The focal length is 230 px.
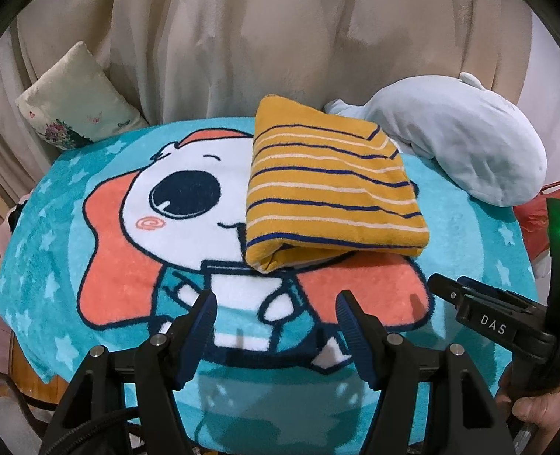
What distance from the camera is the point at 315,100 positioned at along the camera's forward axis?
16.62 inches

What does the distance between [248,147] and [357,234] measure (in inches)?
9.53

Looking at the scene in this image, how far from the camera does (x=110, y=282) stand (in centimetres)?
22.1

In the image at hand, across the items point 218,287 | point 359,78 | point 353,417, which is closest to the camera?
point 353,417

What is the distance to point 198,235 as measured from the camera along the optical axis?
0.856ft

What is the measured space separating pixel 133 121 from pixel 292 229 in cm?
49.7

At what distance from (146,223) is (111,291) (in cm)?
10.4

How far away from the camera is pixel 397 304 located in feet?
0.694

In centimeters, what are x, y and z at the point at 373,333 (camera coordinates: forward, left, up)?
(8.1, -3.9, -4.4)

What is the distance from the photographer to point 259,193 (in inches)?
8.96

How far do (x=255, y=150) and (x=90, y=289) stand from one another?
289 mm

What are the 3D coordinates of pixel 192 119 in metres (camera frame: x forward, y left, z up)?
(0.459, 0.202, 0.253)

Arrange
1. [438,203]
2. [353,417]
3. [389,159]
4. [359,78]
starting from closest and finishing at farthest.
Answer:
[353,417], [389,159], [438,203], [359,78]

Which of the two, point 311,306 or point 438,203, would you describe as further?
point 438,203

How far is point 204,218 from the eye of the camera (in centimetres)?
27.5

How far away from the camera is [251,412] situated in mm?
155

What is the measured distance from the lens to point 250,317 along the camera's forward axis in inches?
8.20

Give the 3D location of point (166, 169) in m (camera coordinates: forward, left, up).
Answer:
(0.330, 0.185, 0.096)

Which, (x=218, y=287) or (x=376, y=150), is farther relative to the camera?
(x=376, y=150)

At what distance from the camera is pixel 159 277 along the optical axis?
229 mm

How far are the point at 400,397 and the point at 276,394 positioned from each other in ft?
0.526

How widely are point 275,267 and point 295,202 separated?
0.066 meters

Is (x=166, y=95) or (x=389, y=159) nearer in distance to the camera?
(x=389, y=159)
